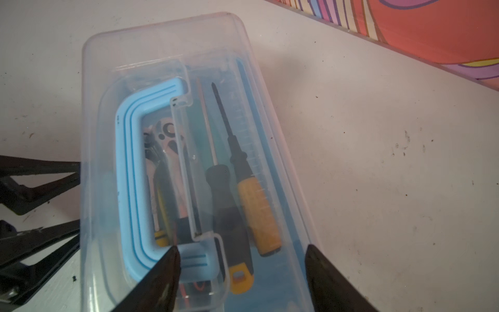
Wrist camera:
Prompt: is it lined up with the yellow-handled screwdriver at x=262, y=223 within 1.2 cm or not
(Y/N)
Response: N

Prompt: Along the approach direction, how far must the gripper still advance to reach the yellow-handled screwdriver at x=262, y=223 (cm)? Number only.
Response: 3.7

